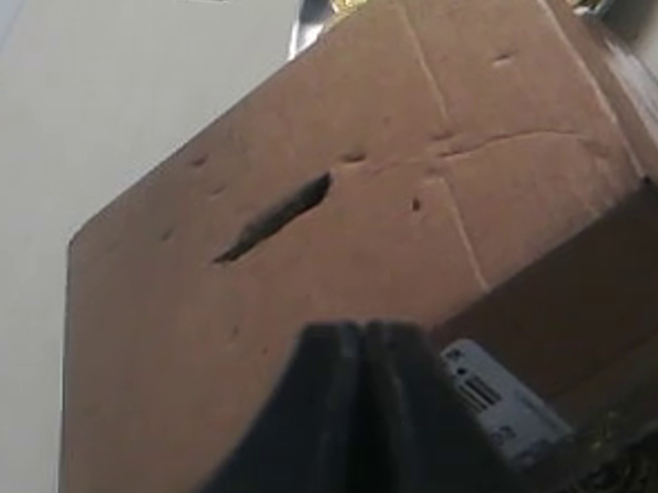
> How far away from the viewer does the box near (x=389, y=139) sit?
About 298 mm
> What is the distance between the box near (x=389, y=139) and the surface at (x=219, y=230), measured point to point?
About 63 mm
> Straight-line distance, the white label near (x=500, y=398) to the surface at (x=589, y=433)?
About 28 mm
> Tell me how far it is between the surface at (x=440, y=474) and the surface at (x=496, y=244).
About 171 mm
